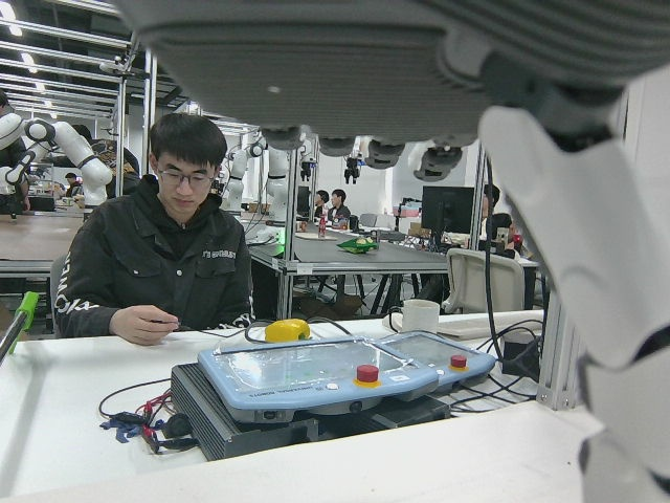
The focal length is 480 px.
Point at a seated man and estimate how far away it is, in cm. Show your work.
Pixel: (159, 261)
Edge pixels: (70, 247), (229, 215)
Size in pixels = √((229 - 70)² + (247 - 215)²) = 162 px
Real size ≈ 44.3 cm
Distance = focal length · real size / size in pixels = 480 · 44.3 / 162 = 131.3 cm
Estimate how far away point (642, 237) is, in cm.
7.5
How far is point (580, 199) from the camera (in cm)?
7.7
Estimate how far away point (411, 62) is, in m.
0.083
